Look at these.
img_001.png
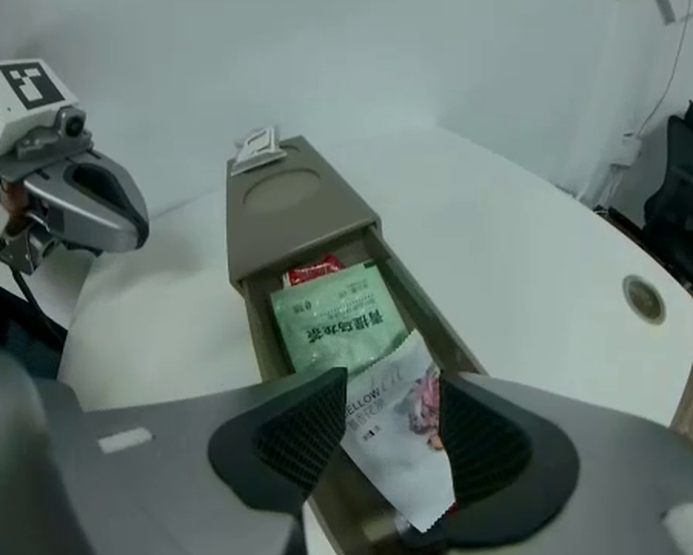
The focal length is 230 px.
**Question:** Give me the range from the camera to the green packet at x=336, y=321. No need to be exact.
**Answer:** 17cm.

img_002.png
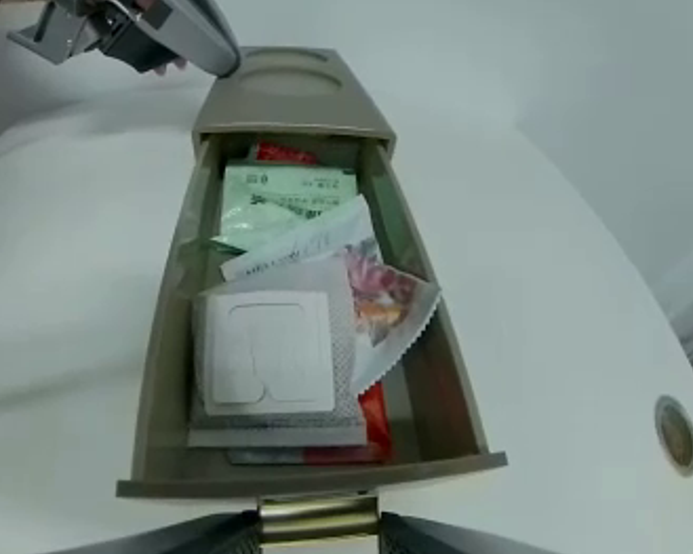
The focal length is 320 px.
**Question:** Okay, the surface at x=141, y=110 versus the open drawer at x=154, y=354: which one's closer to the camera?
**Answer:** The open drawer at x=154, y=354.

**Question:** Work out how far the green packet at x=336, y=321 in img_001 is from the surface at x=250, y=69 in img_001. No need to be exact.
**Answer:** 40cm.

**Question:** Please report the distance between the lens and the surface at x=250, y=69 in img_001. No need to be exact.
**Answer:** 28cm.

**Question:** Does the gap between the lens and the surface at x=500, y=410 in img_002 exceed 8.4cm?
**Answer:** Yep.

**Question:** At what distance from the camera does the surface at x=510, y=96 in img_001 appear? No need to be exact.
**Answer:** 43cm.

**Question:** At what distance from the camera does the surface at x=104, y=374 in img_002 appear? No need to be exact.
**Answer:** 14cm.

